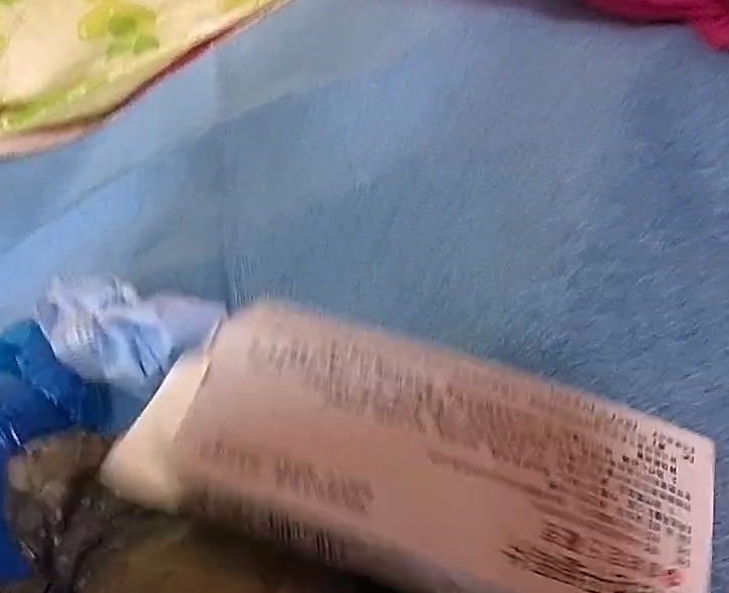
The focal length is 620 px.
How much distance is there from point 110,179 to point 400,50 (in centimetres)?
21.6

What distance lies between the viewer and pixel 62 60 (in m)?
0.583

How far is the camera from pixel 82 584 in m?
0.095

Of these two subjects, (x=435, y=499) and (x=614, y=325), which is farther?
(x=614, y=325)

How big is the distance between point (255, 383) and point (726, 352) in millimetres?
109

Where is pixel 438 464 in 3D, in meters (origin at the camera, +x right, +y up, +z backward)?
(0.014, -0.030, -0.110)

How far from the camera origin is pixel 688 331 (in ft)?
0.444

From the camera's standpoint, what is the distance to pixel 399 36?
315mm

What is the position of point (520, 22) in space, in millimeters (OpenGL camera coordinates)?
(79, 130, -266)

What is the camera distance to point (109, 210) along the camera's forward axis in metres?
0.349

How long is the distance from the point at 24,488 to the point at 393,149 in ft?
0.581

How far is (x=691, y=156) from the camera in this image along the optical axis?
16.8 cm

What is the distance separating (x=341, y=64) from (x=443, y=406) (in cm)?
25.4

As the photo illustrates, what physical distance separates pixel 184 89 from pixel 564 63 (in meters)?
0.302

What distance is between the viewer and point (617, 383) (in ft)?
0.442

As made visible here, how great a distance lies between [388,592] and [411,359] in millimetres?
46

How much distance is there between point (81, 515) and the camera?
11.5cm

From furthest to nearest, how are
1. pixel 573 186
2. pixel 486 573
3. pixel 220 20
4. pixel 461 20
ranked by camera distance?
pixel 220 20 > pixel 461 20 > pixel 573 186 > pixel 486 573

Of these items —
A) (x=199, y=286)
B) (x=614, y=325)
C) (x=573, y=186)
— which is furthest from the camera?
(x=199, y=286)

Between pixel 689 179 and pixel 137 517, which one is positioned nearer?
pixel 137 517

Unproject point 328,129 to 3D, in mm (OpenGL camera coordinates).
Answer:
(-13, 76, -274)

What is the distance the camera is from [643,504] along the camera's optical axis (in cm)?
10.1

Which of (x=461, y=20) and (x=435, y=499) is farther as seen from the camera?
(x=461, y=20)
